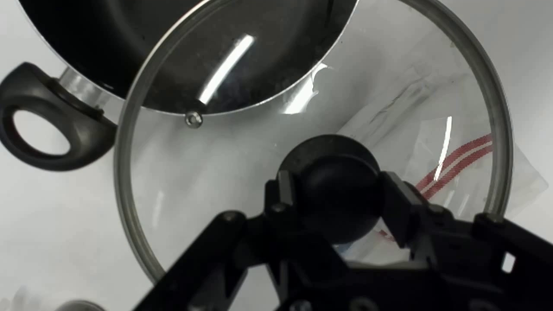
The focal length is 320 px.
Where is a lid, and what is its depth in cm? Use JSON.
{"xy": [306, 87], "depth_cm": 34.6}
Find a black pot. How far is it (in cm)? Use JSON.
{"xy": [102, 33], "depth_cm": 30.1}
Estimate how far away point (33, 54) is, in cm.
32.8
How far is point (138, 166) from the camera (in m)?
0.352
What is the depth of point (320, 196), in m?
0.158
